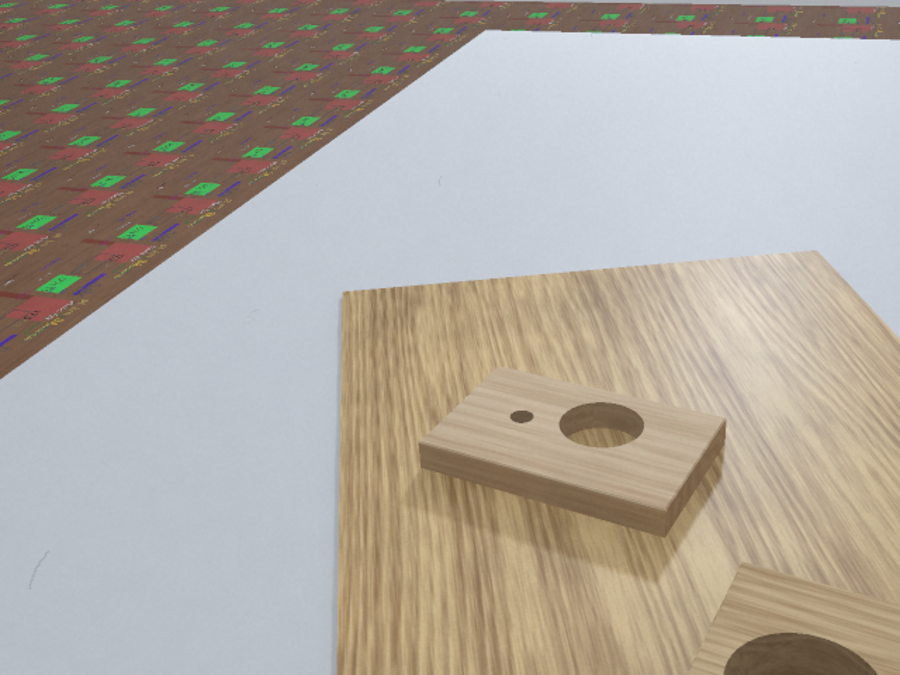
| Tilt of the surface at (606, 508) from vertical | 0 deg |
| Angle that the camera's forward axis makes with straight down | 62 deg |
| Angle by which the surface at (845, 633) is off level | 0 deg |
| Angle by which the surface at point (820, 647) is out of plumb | 0 deg |
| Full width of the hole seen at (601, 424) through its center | 27 mm |
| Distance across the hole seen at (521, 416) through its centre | 8 mm |
